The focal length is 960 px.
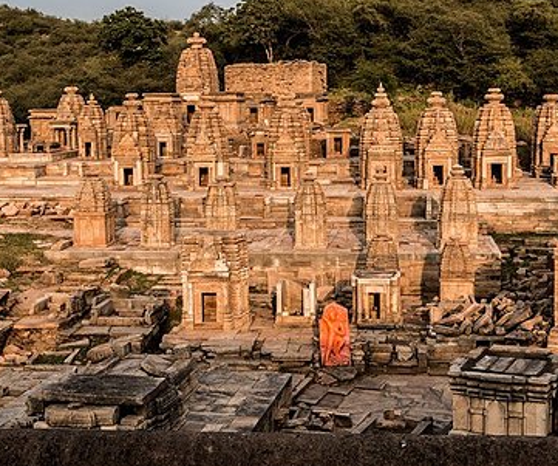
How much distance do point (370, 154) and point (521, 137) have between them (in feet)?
38.2

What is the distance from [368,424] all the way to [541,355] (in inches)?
156

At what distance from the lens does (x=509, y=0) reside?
55.7 m

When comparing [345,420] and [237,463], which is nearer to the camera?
[237,463]

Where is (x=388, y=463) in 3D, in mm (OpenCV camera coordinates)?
(564, 1182, 4951)

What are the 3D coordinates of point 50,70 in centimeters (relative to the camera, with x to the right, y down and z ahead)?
(-1454, -1034, 6164)

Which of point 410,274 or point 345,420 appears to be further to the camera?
point 410,274

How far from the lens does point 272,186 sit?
3248cm

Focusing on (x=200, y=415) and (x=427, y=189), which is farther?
(x=427, y=189)

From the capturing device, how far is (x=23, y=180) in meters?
35.9

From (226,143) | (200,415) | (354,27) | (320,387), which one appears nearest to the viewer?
(200,415)

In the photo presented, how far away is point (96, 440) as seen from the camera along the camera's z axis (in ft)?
17.3

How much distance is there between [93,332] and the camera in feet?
65.0

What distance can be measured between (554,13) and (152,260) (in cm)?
3443

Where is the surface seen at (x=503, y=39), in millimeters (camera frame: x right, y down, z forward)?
(11476, -9896, 48575)

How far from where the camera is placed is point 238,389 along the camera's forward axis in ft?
36.0

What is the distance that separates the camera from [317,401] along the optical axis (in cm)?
1550

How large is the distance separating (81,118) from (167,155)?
3.71 meters

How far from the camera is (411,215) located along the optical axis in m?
29.3

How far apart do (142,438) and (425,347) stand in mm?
13286

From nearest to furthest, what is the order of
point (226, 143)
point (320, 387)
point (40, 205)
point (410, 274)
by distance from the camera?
1. point (320, 387)
2. point (410, 274)
3. point (40, 205)
4. point (226, 143)

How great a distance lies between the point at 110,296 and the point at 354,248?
600cm

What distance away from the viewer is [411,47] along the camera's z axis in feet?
162
